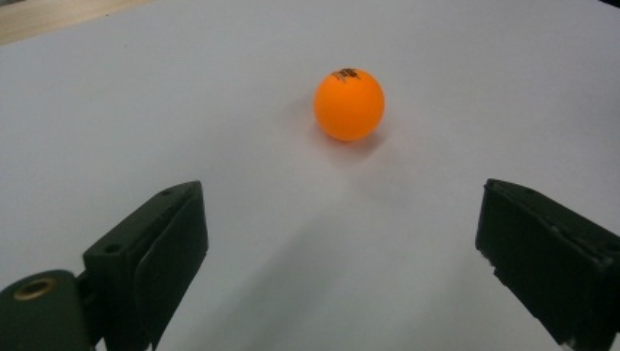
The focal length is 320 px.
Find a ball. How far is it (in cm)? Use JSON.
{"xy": [350, 104], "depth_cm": 16.5}
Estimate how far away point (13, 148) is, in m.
0.171
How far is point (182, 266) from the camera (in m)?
0.078
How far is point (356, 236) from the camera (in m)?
0.158
